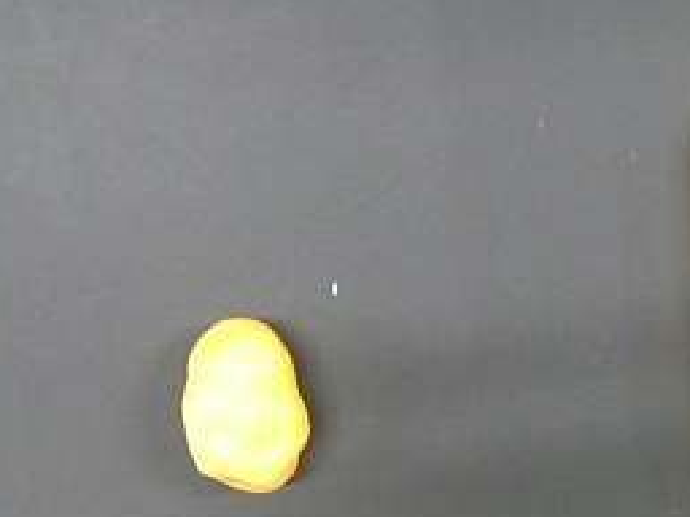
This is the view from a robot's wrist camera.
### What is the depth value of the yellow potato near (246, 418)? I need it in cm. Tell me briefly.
The range from the camera to the yellow potato near (246, 418) is 54.0 cm.

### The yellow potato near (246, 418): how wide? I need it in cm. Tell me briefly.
Measured across, the yellow potato near (246, 418) comes to 6.3 cm.

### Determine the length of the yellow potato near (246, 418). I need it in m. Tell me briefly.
The physical length of the yellow potato near (246, 418) comes to roughly 0.091 m.

